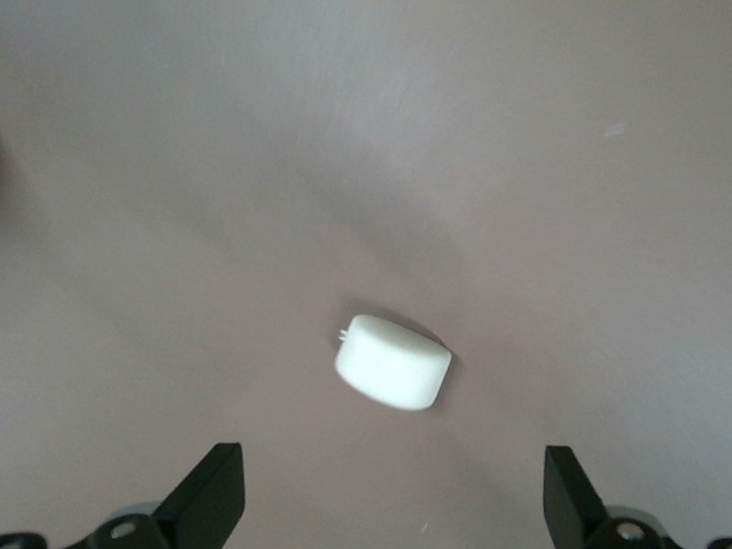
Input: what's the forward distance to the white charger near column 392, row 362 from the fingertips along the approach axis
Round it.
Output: About 11 cm.
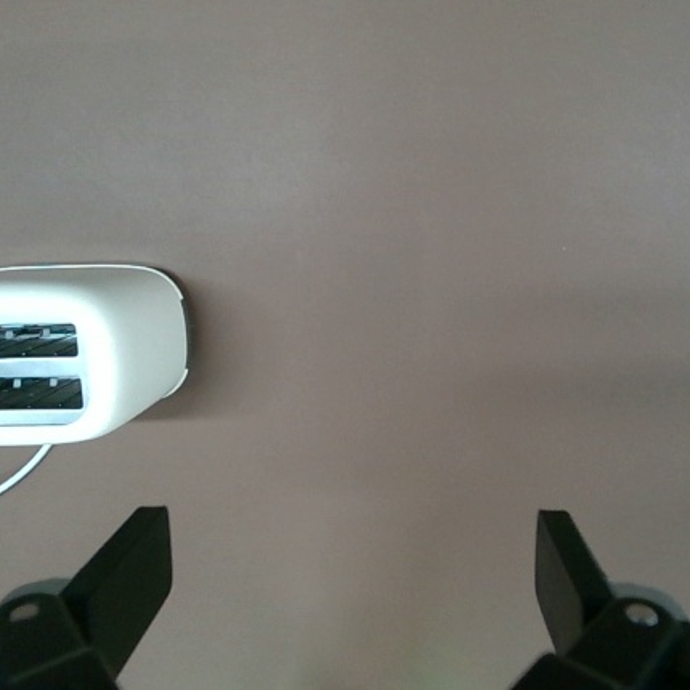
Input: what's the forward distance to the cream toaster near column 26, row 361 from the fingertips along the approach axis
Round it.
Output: About 34 cm.
